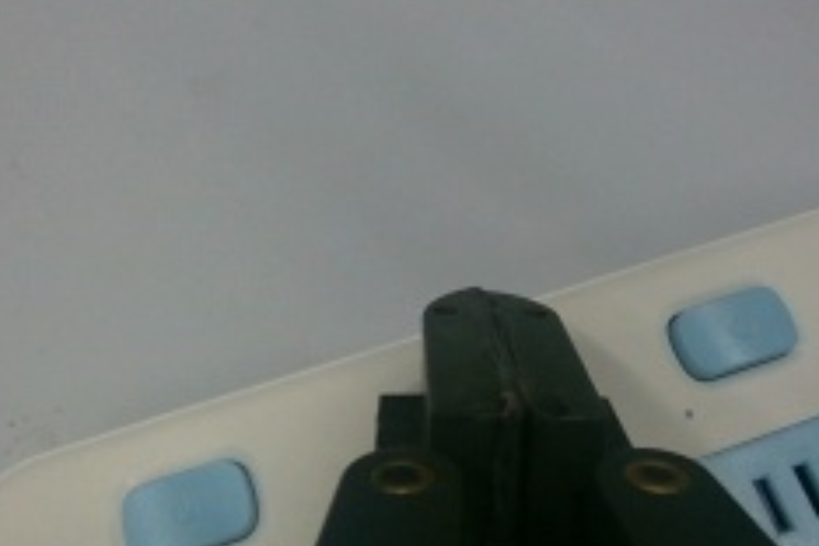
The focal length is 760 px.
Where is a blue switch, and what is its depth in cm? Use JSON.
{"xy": [733, 334], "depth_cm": 11.3}
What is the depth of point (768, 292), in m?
0.12
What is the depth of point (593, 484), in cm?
7.1
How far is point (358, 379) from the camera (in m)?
0.11
